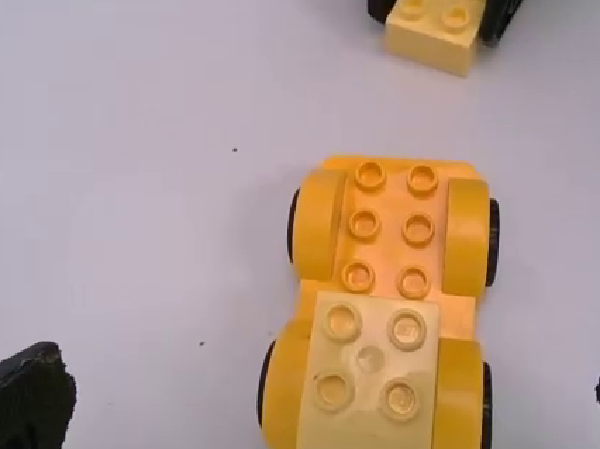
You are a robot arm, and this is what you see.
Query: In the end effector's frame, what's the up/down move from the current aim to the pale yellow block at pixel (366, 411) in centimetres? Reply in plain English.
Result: Moving 3.3 cm down aligns it.
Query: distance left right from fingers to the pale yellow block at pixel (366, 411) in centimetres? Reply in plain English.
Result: About 0.8 cm right, I think.
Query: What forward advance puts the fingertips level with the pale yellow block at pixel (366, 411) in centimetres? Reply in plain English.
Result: Around 2.1 cm forward.
